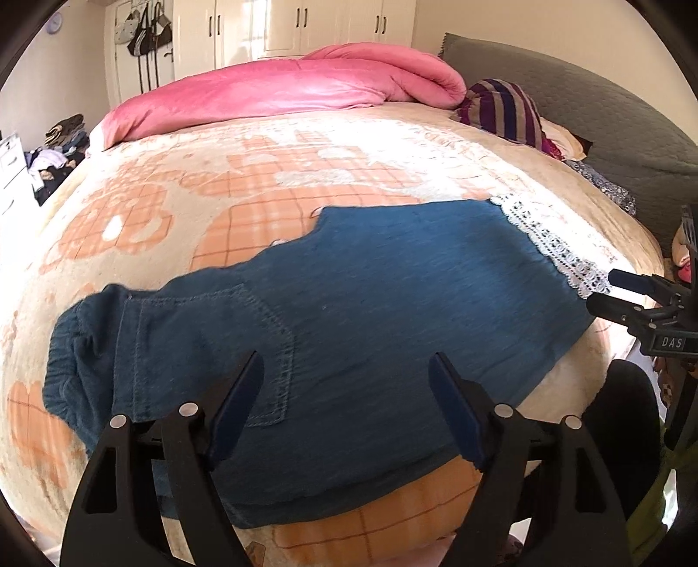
Input: If I'm looking through this camera, how far away is the point at (167, 268) (cm)?
Output: 21.0
Input: Quick one: depth of the point at (184, 151) (cm)?
Output: 42.1
Input: What's the range from the camera to the point at (273, 284) (cm)?
Output: 19.2
Input: Give me the range from the camera to the point at (168, 115). Give it in cm.
Output: 53.1
Input: Let me check the distance from the point at (167, 268) to the point at (510, 187). Give it in cm.
Output: 52.6
Input: Depth to the point at (118, 317), please. Give it in cm.
Output: 13.7
